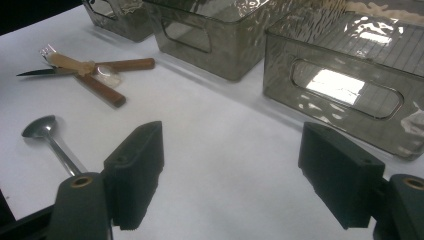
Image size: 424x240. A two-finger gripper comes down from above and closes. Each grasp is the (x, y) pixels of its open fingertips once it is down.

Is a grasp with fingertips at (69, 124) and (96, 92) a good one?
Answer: No

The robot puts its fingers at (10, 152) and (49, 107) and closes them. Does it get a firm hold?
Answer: No

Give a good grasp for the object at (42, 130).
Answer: [[30, 149], [64, 112]]

